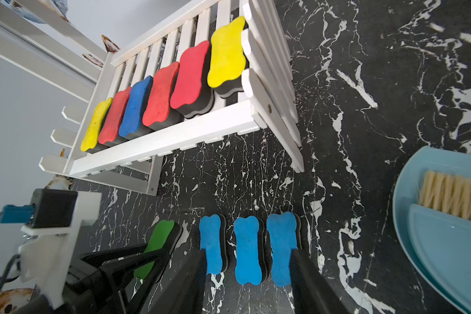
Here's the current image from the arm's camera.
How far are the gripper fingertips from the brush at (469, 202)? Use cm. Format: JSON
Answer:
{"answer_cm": 20.8}
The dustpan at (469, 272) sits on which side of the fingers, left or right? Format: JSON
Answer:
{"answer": "right"}
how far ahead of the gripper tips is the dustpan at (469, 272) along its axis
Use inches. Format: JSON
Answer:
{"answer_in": 1.4}
